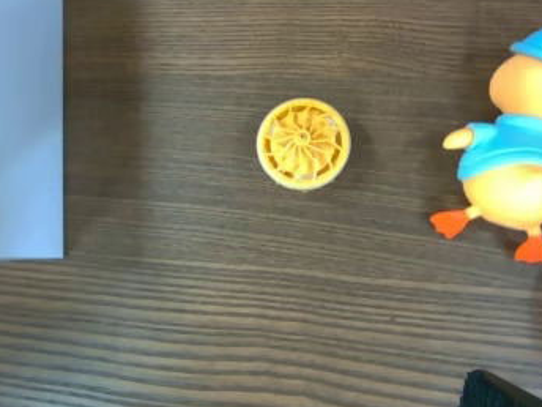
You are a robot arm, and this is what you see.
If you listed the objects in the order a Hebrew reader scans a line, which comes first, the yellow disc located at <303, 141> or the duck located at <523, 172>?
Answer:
the duck
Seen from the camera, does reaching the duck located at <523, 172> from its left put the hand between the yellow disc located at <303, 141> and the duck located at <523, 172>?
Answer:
yes
